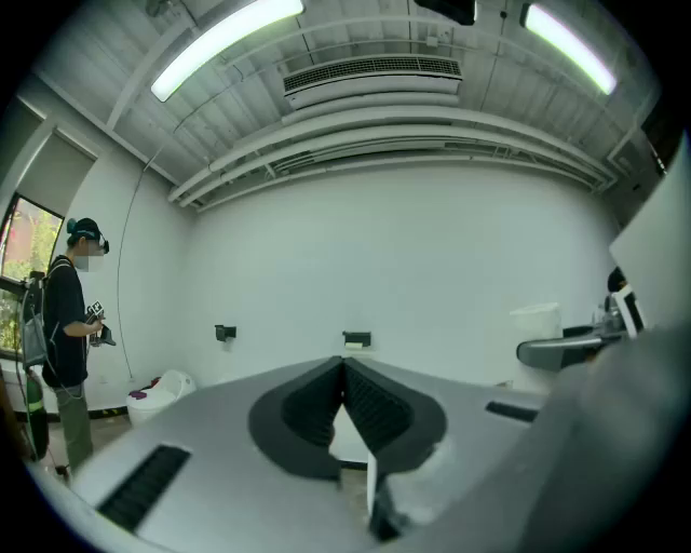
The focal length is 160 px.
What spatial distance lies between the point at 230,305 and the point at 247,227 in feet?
2.571

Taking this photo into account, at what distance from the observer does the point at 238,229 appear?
4.907ft

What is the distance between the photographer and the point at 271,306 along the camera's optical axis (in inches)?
47.97

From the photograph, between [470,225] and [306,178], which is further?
[306,178]

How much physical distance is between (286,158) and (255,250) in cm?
93.9

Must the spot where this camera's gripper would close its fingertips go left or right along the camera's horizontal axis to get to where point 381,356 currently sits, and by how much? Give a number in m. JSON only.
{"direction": "right", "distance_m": 0.230}

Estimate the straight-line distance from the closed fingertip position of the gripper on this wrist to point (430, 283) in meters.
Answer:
1.082

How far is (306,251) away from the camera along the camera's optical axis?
126.6cm

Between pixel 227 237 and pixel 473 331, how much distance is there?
2.354m

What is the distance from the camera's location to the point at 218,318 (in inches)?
51.40

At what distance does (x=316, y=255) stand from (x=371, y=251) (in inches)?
16.55

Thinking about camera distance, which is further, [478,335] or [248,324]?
[248,324]

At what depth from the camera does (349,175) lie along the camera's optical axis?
4.503 ft

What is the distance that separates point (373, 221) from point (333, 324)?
82.3 centimetres

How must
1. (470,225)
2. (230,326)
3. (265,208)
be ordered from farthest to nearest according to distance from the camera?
(265,208) > (230,326) > (470,225)

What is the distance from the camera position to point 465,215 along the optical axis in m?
1.082

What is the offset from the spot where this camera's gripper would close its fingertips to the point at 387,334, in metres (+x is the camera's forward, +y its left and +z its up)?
(0.907, -0.266, -0.321)

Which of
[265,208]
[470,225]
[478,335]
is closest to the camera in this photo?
[478,335]

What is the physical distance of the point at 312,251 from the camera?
4.120 ft

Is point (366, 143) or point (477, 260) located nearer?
point (477, 260)

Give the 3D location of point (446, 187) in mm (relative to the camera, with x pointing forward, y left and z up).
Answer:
(1169, -872, 777)

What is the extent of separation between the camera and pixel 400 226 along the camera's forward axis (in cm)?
116.5

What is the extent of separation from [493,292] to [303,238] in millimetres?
1505

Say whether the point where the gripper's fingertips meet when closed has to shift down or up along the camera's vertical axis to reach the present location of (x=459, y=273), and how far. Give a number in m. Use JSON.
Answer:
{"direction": "up", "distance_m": 0.078}

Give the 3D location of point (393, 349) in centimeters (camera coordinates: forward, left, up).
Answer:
(98.8, -31.4, -47.1)

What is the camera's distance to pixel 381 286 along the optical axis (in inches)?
42.98

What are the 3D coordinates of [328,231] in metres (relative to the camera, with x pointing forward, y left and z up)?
(1.268, 0.132, 0.365)
